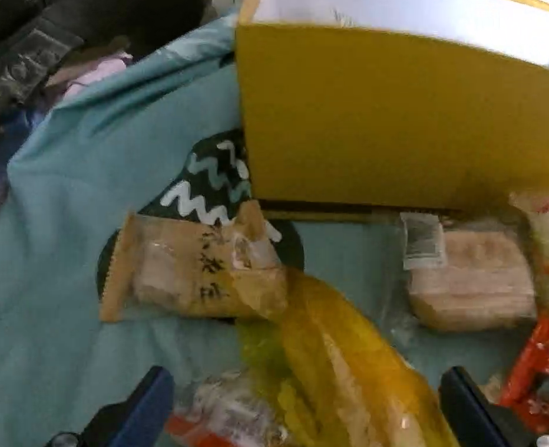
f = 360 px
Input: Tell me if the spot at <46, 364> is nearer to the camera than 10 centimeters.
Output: No
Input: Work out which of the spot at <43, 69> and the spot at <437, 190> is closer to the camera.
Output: spot at <437, 190>
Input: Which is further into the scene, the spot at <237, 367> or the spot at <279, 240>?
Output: spot at <279, 240>
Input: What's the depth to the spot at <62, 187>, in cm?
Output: 24.3
